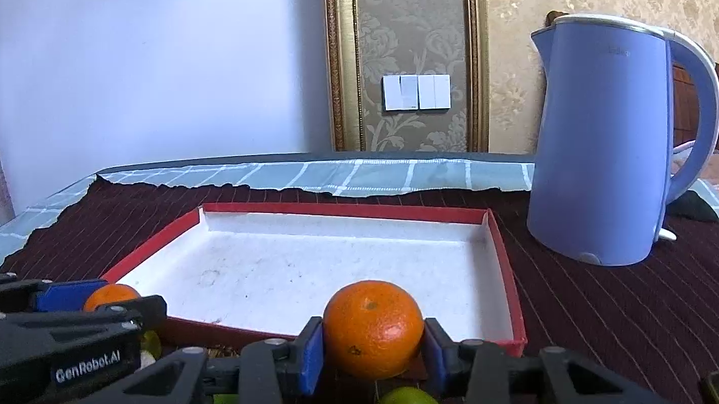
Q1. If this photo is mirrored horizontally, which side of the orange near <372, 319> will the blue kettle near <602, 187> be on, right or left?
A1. left

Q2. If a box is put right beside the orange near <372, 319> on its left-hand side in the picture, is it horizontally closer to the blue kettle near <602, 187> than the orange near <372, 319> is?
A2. no

